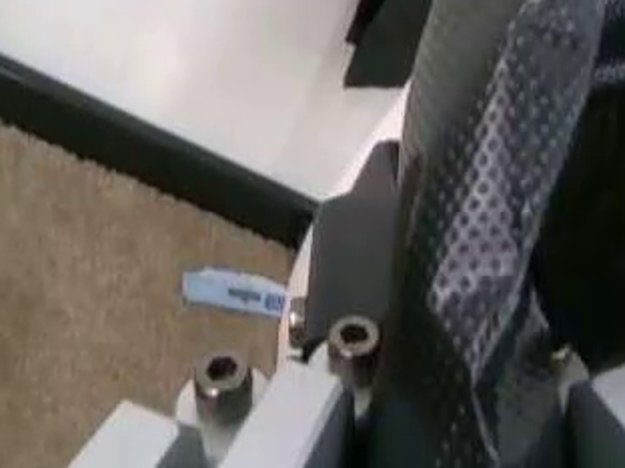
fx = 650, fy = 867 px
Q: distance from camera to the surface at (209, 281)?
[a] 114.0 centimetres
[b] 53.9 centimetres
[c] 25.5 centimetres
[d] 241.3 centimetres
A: [b]
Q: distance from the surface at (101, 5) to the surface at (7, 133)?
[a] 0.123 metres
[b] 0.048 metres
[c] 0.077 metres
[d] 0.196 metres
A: [a]
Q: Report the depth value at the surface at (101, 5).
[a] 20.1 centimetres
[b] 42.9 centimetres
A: [b]
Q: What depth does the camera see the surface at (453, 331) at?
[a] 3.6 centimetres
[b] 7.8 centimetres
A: [b]
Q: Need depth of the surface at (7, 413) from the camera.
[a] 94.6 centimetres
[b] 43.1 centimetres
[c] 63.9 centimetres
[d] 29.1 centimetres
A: [b]
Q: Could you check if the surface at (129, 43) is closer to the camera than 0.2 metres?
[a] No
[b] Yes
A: [a]
